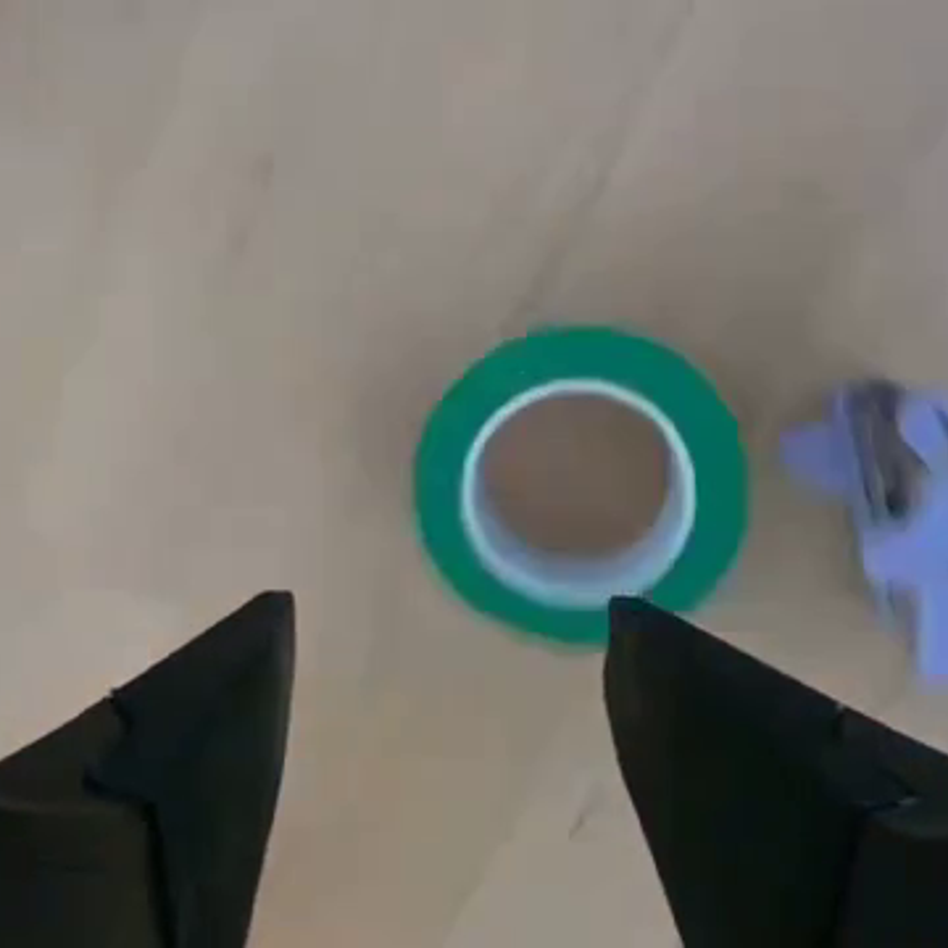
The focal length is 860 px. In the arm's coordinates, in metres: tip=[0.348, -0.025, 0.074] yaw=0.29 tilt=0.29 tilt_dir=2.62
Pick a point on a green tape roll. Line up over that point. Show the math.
Green tape roll: at (543, 591)
Spot straight below the gripper: (478, 541)
Offset right in the image ≈ 0.012 m
Offset up in the image ≈ -0.009 m
Image right, in the arm's axes = (cos(yaw), sin(yaw)) = (cos(0.29), sin(0.29)) = (0.958, 0.286)
Image up, in the arm's axes = (-sin(yaw), cos(yaw)) = (-0.286, 0.958)
Move = offset right × image right + offset up × image up = 0.012 × (0.958, 0.286) + (-0.009) × (-0.286, 0.958) = (0.014, -0.005) m
New position = tip + move = (0.348, -0.025) + (0.014, -0.005) = (0.362, -0.030) m
Distance to move = √(0.014² + (-0.005)²) = 0.015 m
Already lined up (within 0.02 m)? 0.015 < 0.02, so yes
